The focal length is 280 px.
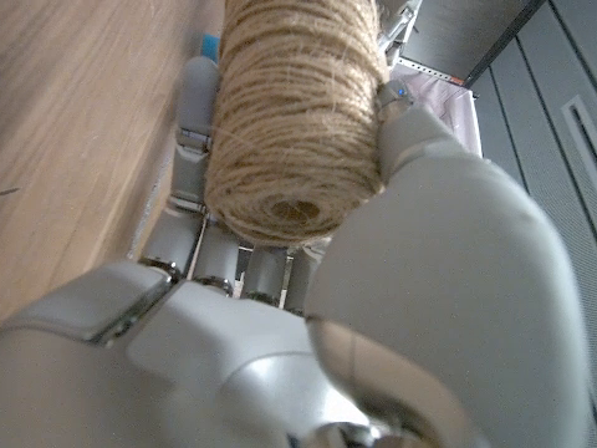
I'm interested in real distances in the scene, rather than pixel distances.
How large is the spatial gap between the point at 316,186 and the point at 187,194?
5.3cm

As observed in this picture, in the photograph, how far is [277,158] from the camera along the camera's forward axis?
0.085 metres

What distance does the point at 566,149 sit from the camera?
1.421m

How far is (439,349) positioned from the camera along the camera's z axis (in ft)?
0.147

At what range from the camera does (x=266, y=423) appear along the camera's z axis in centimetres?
5.3

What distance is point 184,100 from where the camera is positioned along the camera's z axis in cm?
10.3

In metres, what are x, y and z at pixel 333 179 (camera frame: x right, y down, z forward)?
(0.011, -0.013, 0.088)

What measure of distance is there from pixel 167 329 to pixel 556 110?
205.8 cm

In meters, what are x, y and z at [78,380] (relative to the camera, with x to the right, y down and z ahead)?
(-0.039, 0.025, 0.046)

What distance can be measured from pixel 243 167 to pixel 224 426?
0.065 metres

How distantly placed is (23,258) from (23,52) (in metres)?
0.111

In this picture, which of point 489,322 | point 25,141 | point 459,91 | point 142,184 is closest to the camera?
point 489,322

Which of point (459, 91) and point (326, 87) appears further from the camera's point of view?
point (459, 91)

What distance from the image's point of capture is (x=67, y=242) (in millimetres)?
209

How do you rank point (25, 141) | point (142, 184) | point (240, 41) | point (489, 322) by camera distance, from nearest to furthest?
1. point (489, 322)
2. point (240, 41)
3. point (25, 141)
4. point (142, 184)

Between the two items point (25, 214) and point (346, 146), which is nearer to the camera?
point (346, 146)

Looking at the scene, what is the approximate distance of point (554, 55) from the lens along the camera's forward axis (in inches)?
62.61

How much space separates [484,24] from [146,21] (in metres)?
2.315

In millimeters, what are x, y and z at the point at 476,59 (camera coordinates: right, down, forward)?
(1229, -1051, 2012)

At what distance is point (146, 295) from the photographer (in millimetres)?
70

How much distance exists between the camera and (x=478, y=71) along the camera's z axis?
205.8 centimetres

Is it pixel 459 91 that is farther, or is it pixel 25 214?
pixel 459 91

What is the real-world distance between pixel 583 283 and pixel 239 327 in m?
1.697
